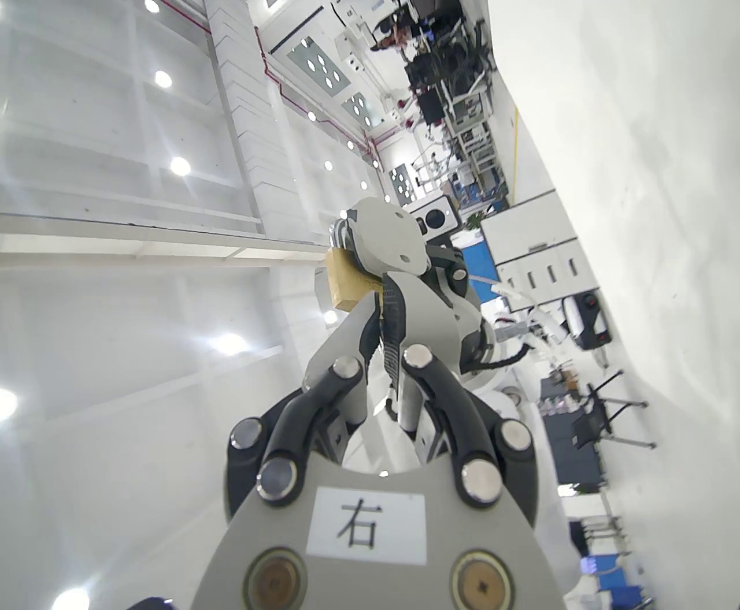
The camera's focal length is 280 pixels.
Which object has the greater depth, the spot at pixel <77, 421> or the spot at pixel <465, 84>? Answer: the spot at pixel <465, 84>
Give me the range from the camera to the spot at pixel <267, 275>. Round it. Answer: 12 feet
Tell me if the spot at pixel <256, 331> is farther away than the spot at pixel <189, 323>. Answer: yes
Checking: how far is the spot at pixel <361, 108> from my camera right now? Round it. Answer: 19 feet
In the actual world, the spot at pixel <615, 186> is how far from the spot at pixel <77, 421>? Round it. Answer: 10 feet
Tell me how far it is between the spot at pixel <465, 84> and the spot at pixel <189, 323>. Round it. Answer: 15 feet
